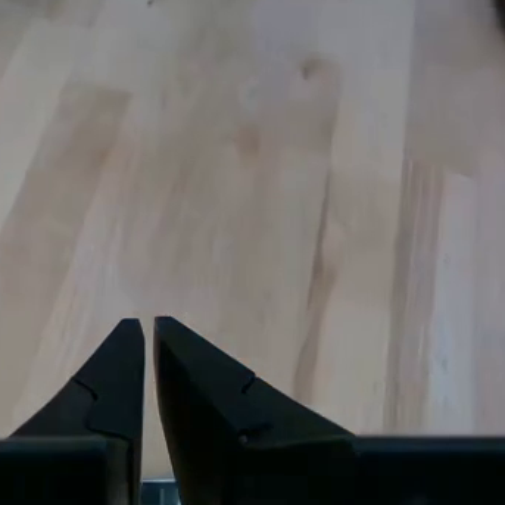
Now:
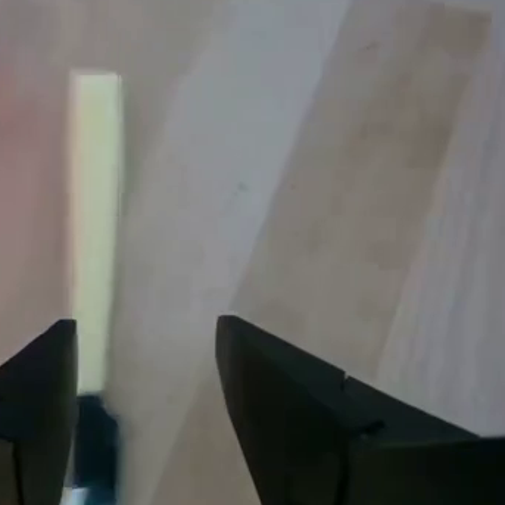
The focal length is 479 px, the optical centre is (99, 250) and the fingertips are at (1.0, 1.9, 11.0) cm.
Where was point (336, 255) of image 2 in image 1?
[45, 225]
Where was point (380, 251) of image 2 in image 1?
[66, 222]
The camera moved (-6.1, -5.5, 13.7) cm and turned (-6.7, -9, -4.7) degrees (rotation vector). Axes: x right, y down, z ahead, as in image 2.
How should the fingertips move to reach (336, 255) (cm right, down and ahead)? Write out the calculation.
Match in image 1: (45, 225)
Lens distortion: small
Without the rotation = (45, 225) rotated by (6.7, 9, 4.7) degrees = (125, 167)
Parallax in x = 125 - 336 = -211 px
Pixels from centre = 125 - 99 = 26 px
Depth = (focal length * move right - pixels from centre * move ahead) / parallax = (479 * (-6.1) - 26 * 13.7) / (-211) = (-2921.9 - 356.2) / (-211) = -3278.1 / (-211) = 15.5 cm
Right of the camera = (x - centre x) * depth / focal length = (336 - 99) * 15.5 / 479 = 7.7 cm
Down from the camera = (y - centre y) * depth / focal length = (255 - 250) * 15.5 / 479 = 0.2 cm
From the fingertips = (right, down, depth) - fingertips = (7.7, 0.2, 15.5) - (1.0, 1.9, 11.0) = (6.7, -1.7, 4.5) cm
Would closing now pinch that exact spot? no
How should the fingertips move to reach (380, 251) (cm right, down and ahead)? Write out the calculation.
Match in image 1: (66, 222)
Lens distortion: small
Without the rotation = (66, 222) rotated by (6.7, 9, 4.7) degrees = (146, 165)
Parallax in x = 146 - 380 = -234 px
Pixels from centre = 146 - 99 = 47 px
Depth = (focal length * move right - pixels from centre * move ahead) / parallax = (479 * (-6.1) - 47 * 13.7) / (-234) = (-2921.9 - 643.9) / (-234) = -3565.8 / (-234) = 15.2 cm
Right of the camera = (x - centre x) * depth / focal length = (380 - 99) * 15.2 / 479 = 8.9 cm
Down from the camera = (y - centre y) * depth / focal length = (251 - 250) * 15.2 / 479 = 0.0 cm
From the fingertips = (right, down, depth) - fingertips = (8.9, 0.0, 15.2) - (1.0, 1.9, 11.0) = (7.9, -1.9, 4.2) cm
Would closing now pinch that exact spot? no
